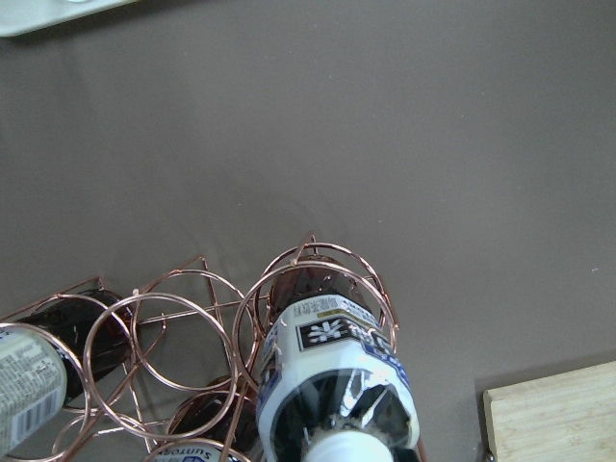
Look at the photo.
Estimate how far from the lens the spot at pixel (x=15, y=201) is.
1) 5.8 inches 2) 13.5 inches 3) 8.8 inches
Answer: 2
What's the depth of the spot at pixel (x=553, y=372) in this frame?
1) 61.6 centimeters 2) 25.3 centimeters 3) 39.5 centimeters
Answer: 3
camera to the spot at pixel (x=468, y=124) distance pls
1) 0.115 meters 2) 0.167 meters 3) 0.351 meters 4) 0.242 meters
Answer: 3
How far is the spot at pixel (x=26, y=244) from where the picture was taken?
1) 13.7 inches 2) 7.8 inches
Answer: 1
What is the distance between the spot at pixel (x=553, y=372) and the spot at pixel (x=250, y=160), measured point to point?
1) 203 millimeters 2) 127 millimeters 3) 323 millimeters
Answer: 3
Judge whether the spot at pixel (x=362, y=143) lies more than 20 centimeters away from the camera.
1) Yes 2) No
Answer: 1
